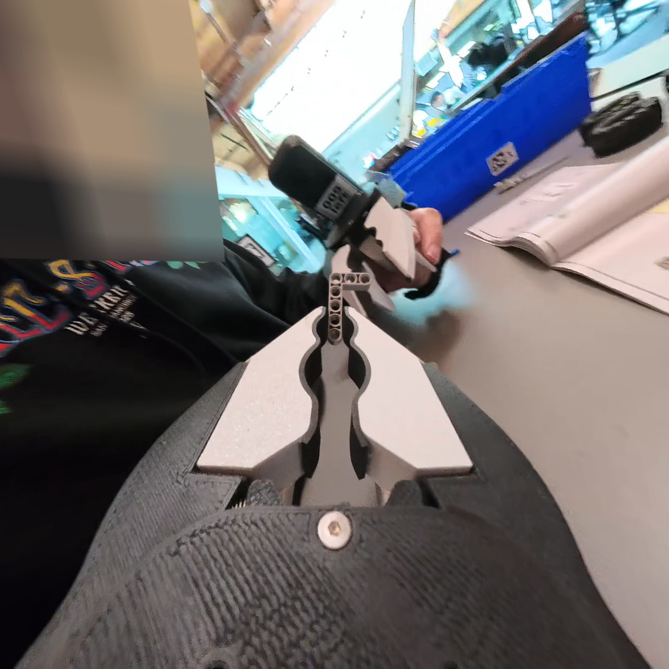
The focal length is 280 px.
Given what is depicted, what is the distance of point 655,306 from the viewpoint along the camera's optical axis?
149 millimetres

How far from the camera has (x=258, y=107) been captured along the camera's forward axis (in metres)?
4.82

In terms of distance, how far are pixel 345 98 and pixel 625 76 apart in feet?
19.23

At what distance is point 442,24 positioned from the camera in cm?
417.4

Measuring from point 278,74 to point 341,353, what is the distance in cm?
604.6

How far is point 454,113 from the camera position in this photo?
335.1cm

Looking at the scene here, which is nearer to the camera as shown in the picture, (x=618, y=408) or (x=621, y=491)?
(x=621, y=491)

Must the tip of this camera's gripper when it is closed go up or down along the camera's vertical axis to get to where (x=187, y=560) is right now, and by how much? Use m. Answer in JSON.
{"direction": "down", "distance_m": 0.051}

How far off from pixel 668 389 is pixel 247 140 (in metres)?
5.78

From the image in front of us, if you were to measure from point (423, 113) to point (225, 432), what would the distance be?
525.0cm

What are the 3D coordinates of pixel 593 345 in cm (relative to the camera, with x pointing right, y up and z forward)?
(14.5, -0.6, 15.6)

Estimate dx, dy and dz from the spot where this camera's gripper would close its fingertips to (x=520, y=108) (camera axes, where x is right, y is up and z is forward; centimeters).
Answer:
(27.2, 31.6, 25.8)

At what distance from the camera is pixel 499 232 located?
0.33 m

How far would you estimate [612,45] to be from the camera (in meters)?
3.67

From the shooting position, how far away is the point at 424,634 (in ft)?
0.13

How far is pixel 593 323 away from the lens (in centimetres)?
16.7

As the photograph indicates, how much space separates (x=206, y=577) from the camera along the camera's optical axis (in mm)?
44

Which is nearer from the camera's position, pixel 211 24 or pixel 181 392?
pixel 181 392

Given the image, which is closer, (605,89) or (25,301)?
(25,301)

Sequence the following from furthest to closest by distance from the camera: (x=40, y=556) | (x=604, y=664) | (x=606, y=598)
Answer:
(x=40, y=556) > (x=606, y=598) > (x=604, y=664)

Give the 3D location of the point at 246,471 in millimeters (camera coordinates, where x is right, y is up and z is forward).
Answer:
(-20, -31, 63)

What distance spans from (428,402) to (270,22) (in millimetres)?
5827

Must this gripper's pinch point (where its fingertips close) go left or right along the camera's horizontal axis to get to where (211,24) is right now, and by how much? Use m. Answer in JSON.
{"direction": "left", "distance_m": 1.495}

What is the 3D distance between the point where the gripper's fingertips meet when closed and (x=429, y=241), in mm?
121

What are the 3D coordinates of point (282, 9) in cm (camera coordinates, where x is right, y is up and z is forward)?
(-71.1, 447.1, 385.8)

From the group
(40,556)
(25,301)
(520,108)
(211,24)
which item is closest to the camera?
(40,556)

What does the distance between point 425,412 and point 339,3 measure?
6.46 metres
